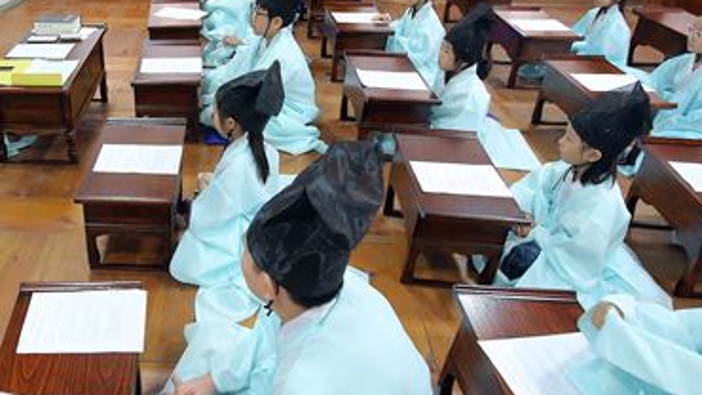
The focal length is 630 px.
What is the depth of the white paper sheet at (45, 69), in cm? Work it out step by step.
Edges: (20, 71), (73, 72)
Physical size ≈ 32.3 cm
Size in pixels = √((73 - 20)² + (72 - 71)²) = 53 px
Depth = focal length · physical size / size in pixels = 630 · 32.3 / 53 = 383.9 cm
